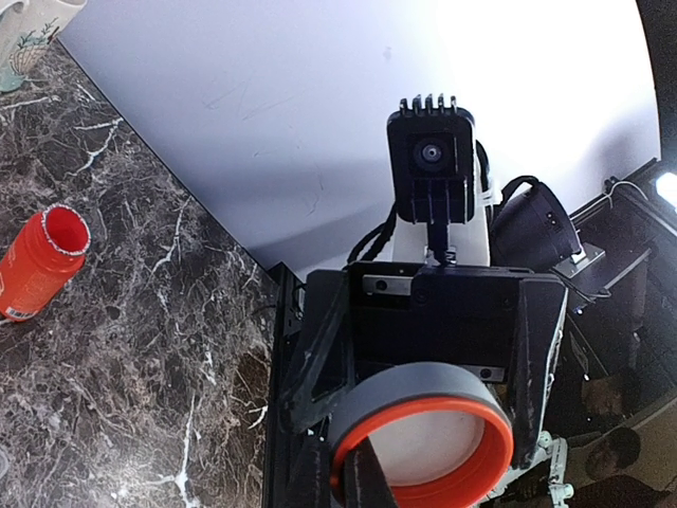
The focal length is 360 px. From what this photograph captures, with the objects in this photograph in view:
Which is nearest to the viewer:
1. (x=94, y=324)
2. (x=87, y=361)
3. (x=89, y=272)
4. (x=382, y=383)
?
(x=382, y=383)

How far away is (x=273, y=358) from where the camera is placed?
0.535 meters

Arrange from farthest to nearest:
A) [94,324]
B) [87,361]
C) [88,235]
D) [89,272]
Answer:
[89,272]
[94,324]
[87,361]
[88,235]

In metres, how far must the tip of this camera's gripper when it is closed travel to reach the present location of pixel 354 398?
0.018

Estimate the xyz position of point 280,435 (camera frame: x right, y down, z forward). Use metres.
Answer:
(-0.065, 0.240, 0.442)

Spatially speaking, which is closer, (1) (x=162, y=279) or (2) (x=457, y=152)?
(2) (x=457, y=152)

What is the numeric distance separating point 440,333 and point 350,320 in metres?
0.045

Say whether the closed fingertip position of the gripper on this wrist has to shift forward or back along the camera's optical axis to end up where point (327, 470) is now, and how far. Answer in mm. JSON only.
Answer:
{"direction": "back", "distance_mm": 20}

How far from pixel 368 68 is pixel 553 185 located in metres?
0.465

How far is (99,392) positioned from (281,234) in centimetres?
48.3

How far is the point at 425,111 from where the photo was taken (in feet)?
0.427

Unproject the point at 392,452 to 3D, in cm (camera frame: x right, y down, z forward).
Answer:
(1.9, 5.8, 9.6)

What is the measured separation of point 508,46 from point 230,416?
711 millimetres

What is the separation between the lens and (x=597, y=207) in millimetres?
681

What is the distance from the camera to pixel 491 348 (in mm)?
163

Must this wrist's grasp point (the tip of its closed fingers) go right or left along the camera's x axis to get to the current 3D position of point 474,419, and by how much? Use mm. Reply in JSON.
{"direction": "right", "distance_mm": 40}

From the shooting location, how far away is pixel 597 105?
1.842ft

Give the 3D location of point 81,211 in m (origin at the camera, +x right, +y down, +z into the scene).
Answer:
(-0.276, -0.049, 0.339)

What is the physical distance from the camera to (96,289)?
31.4cm

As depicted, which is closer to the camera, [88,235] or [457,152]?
[457,152]

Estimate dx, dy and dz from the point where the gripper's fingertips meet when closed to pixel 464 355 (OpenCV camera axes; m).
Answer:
(0.065, -0.004, 0.076)

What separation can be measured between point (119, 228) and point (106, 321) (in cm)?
12.7

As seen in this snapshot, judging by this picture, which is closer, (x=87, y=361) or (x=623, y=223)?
(x=87, y=361)

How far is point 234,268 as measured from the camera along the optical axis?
1.881 feet

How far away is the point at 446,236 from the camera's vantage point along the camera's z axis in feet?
0.557

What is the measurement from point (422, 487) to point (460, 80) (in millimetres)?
618

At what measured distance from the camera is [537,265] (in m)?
0.208
